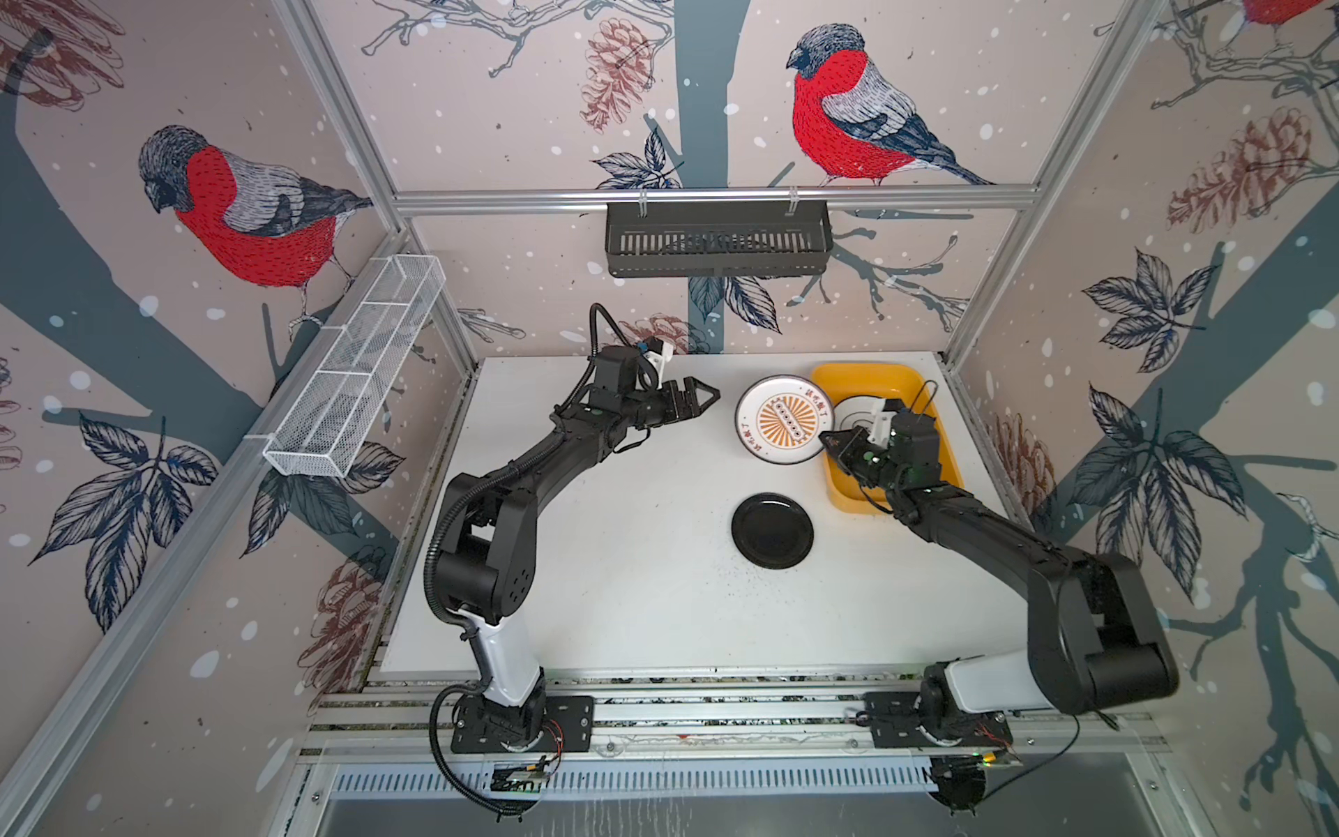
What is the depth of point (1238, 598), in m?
0.612
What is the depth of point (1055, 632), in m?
0.445
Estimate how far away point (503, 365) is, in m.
1.232
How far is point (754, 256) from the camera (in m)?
1.061
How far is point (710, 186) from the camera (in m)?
0.963
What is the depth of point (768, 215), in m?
0.954
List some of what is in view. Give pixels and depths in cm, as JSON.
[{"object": "black hanging wire basket", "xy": [652, 240], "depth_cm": 107.8}]
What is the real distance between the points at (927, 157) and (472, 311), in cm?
98.4
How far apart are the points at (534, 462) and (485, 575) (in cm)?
12.5
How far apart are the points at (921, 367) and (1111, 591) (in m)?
0.791
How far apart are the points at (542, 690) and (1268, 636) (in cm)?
87.2
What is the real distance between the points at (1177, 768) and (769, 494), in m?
0.684
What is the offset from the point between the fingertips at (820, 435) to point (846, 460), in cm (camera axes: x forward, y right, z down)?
-9.9, 1.5, 3.3
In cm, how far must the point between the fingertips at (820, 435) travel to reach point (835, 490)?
10.7
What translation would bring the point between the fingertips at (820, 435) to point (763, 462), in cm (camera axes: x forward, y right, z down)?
-0.8, -10.2, 4.6
